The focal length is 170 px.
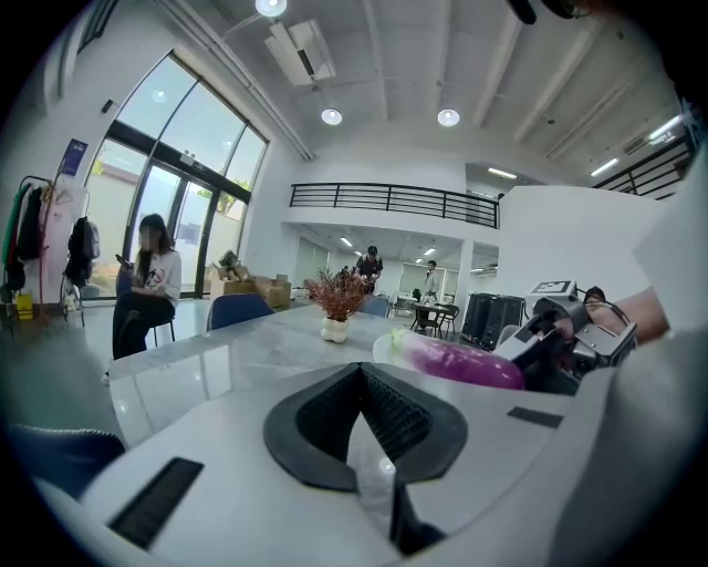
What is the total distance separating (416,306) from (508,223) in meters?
3.38

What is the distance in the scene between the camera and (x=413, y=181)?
410.6cm

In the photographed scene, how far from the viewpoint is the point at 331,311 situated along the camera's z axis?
57.7cm

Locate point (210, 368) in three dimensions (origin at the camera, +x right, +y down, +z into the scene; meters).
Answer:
(-0.325, 0.190, 0.278)

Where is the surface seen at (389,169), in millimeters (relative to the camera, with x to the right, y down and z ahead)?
(936, -3218, 4207)

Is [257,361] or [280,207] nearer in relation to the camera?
[257,361]

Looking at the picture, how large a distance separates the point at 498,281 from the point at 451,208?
2.28 m

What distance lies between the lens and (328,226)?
16.520 feet

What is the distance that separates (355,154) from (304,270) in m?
4.37

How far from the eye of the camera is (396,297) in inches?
240.77

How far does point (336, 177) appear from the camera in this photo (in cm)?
451.0

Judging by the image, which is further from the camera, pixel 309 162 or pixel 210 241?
pixel 309 162

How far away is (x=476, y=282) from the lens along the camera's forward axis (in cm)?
542.0

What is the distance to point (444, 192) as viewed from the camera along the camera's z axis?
12.951 feet

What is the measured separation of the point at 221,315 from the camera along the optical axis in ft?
1.66

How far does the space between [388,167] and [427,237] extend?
2310mm

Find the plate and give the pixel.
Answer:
[388, 346]

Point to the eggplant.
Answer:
[459,362]

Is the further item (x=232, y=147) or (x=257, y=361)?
(x=232, y=147)
